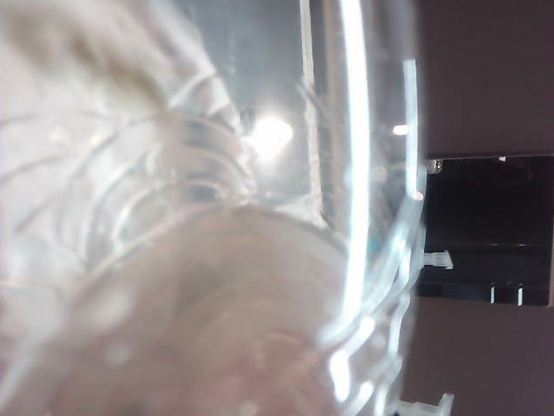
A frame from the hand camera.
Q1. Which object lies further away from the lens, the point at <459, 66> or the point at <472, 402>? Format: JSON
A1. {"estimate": "point at <472, 402>"}

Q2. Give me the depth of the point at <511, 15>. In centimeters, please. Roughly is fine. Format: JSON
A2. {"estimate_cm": 47}

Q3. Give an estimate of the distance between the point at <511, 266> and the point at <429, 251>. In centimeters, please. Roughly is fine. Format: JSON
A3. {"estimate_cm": 10}

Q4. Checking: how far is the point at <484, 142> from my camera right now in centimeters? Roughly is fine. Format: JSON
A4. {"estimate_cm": 51}

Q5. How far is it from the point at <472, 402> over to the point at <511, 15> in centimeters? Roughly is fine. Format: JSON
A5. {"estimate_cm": 52}

